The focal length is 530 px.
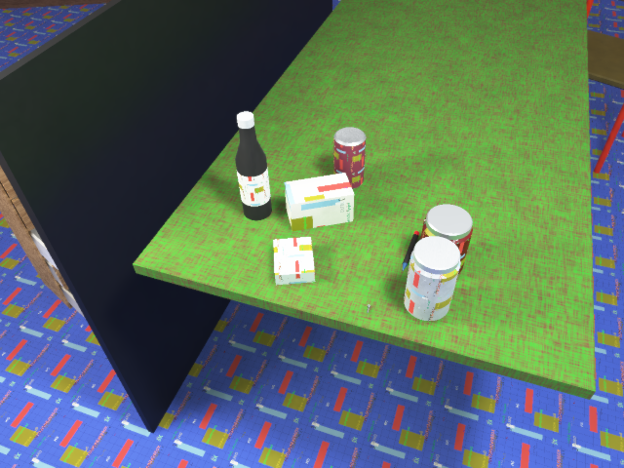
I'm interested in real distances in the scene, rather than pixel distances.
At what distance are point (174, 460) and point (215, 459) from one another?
0.13 m

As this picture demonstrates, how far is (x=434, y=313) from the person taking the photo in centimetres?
87.9

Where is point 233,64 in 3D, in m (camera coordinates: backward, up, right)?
(-1.616, 0.520, -0.241)

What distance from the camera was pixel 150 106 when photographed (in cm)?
126.2

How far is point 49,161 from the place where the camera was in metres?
1.00

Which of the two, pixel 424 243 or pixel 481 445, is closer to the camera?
pixel 424 243

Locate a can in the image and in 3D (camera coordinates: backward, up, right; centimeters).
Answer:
(350, 154), at (-108.1, 16.3, 7.9)

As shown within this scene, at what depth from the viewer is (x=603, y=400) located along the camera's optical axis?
1.70 metres

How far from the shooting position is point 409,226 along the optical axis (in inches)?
41.93

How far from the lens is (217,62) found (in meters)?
1.52

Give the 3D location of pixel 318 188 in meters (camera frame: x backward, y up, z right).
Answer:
(-1.040, 0.090, 0.013)

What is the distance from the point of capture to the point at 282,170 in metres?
1.21

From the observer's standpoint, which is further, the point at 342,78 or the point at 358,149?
the point at 342,78

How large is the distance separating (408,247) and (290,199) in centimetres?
24.8

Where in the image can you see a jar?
(432, 278)

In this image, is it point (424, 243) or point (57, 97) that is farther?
point (57, 97)

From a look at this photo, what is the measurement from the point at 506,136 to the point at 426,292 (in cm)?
61.9

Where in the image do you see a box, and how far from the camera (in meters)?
(293, 260), 0.968 meters

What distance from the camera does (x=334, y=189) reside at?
3.402ft

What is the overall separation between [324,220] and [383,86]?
58.1 centimetres

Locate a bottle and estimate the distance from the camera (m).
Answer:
(252,171), 0.998 m
